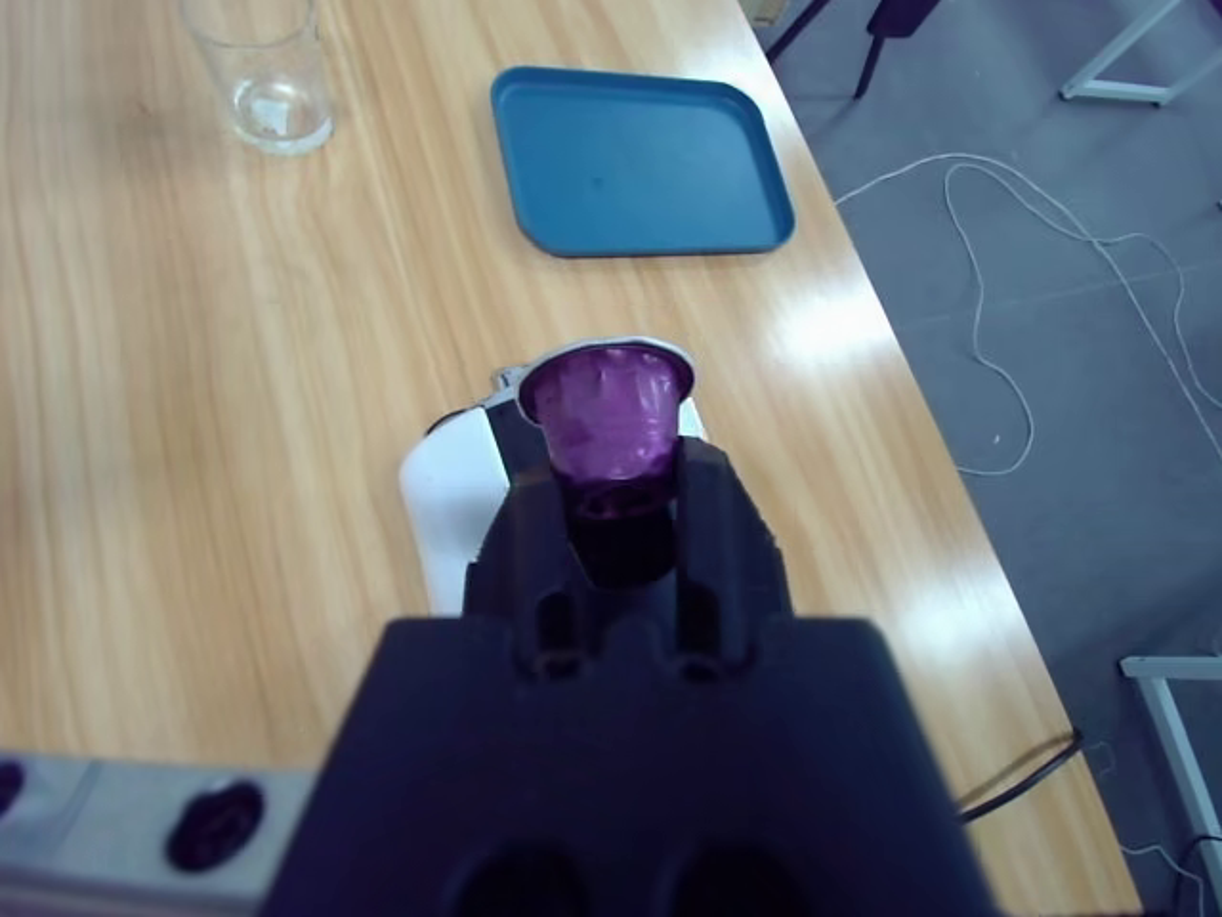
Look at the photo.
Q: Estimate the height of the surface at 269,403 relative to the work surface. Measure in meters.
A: About 0.000 m.
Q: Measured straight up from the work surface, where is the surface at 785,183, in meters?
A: About 0.015 m.
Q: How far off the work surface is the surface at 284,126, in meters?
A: About 0.021 m.
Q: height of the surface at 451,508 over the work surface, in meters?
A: About 0.204 m.
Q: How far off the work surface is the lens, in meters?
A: About 0.360 m.
